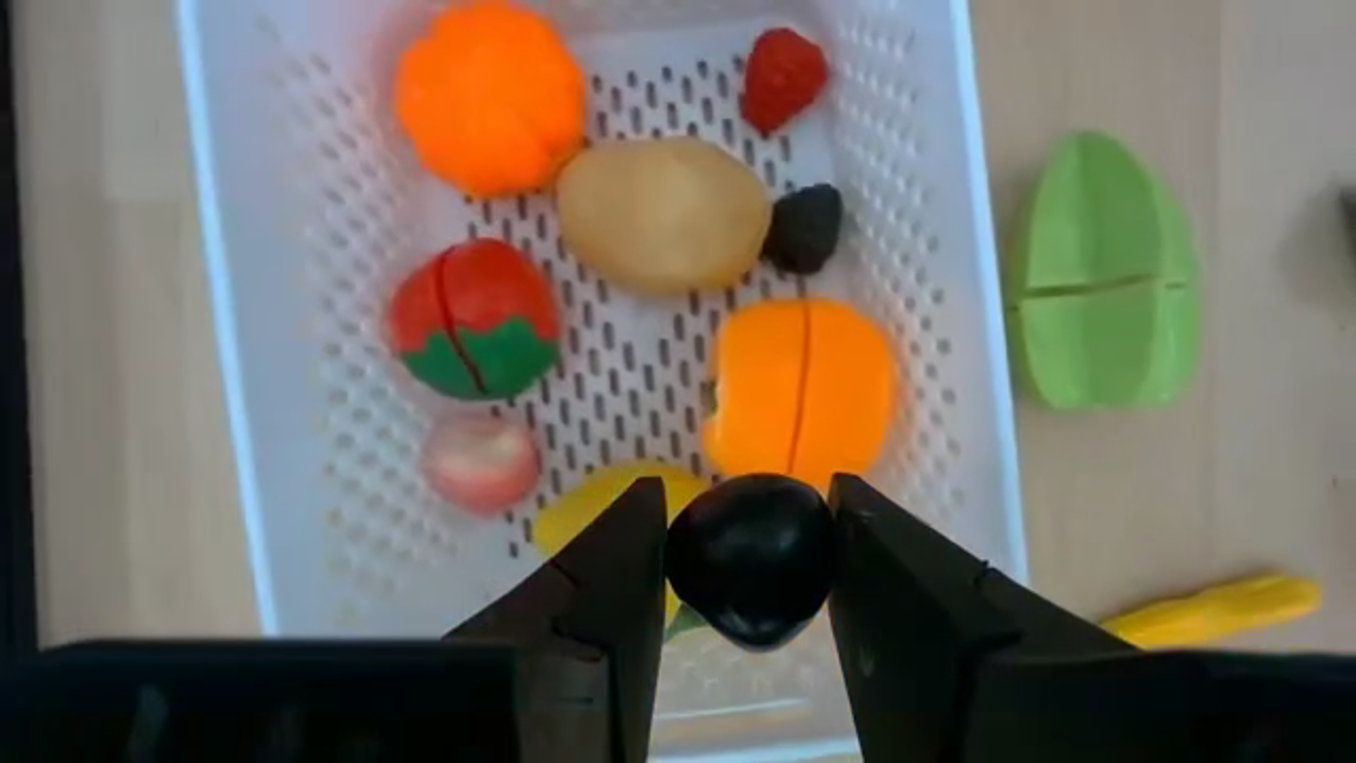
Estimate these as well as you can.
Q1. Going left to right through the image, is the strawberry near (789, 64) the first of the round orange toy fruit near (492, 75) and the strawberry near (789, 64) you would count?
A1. No

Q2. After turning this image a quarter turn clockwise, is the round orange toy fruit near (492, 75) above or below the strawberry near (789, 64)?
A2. Above

